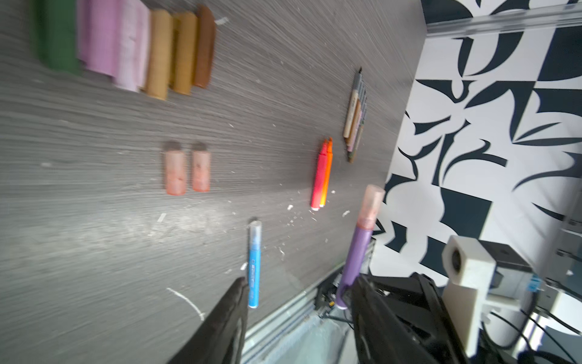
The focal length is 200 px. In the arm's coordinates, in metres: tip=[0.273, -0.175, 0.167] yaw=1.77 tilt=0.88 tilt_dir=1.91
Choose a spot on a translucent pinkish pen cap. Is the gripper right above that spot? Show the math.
Translucent pinkish pen cap: pixel (374, 193)
Spot straight below the gripper: (174, 197)
Offset right in the image ≈ 0.104 m
Offset up in the image ≈ 0.008 m
Image right, in the arm's axes = (cos(yaw), sin(yaw)) = (cos(1.77), sin(1.77)) = (-0.198, 0.980)
Image up, in the arm's axes = (-sin(yaw), cos(yaw)) = (-0.980, -0.198)
Move = offset right × image right + offset up × image up = 0.104 × (-0.198, 0.980) + 0.008 × (-0.980, -0.198) = (-0.028, 0.100) m
New position = tip + move = (0.273, -0.175) + (-0.028, 0.100) = (0.245, -0.075) m
Length of the move = √((-0.028)² + 0.100²) = 0.104 m
Lined up (within 0.02 m)? 0.104 ≥ 0.02, so no
